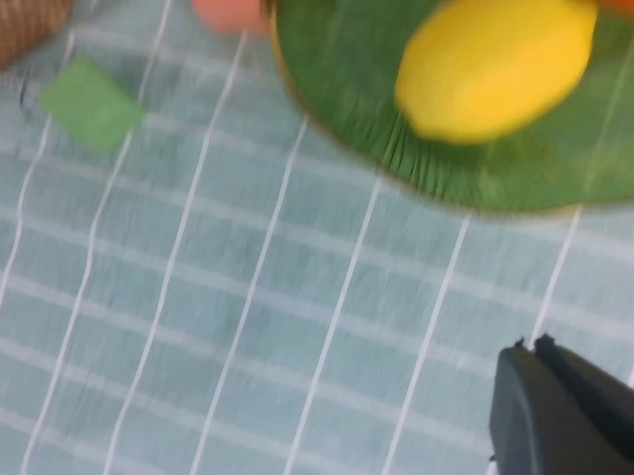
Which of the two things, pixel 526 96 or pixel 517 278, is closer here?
pixel 526 96

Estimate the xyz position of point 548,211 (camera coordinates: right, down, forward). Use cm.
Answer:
(10.1, -1.1, 26.5)

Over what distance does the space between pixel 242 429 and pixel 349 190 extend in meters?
0.14

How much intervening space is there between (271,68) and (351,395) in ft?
0.59

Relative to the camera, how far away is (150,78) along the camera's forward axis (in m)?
0.34

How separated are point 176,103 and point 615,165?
0.23 m

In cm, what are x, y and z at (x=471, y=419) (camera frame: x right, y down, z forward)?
(7.6, 9.1, 29.9)

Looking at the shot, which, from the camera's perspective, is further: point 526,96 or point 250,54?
point 250,54

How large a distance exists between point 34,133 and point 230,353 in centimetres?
17.7

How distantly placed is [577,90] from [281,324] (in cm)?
18.8

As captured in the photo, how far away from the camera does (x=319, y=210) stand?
31.7 centimetres

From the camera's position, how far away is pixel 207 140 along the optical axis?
0.33 m

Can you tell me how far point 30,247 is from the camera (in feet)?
1.15

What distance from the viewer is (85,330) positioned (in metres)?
0.34

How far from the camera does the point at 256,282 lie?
32.2 centimetres

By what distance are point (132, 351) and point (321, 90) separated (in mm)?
177

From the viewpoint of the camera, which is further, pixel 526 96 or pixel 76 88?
pixel 76 88

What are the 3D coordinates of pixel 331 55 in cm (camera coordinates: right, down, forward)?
(0.7, -9.5, 31.5)

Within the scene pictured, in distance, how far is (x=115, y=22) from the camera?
1.151 feet

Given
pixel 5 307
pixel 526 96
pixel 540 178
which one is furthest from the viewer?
pixel 5 307

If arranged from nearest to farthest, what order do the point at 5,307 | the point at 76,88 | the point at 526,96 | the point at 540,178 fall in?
the point at 526,96 < the point at 540,178 < the point at 76,88 < the point at 5,307

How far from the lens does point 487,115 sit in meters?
0.26

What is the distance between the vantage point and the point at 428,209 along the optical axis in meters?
0.31
